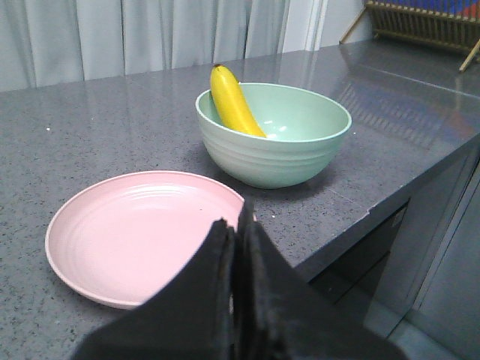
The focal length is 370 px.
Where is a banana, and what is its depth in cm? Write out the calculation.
Pixel: (237, 118)
Edge pixels: (218, 112), (244, 98)
Size in pixels = sqrt((244 - 218)^2 + (112 - 98)^2) = 30 px
True size: about 4.1 cm
Depth = focal length * true size / size in pixels = 370 * 4.1 / 30 = 50.6 cm
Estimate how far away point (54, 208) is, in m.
0.408
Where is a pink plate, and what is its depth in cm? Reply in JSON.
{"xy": [121, 239], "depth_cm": 36.9}
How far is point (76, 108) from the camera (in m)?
0.658
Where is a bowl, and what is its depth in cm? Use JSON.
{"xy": [305, 125], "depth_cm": 54.4}
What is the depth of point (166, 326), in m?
0.061
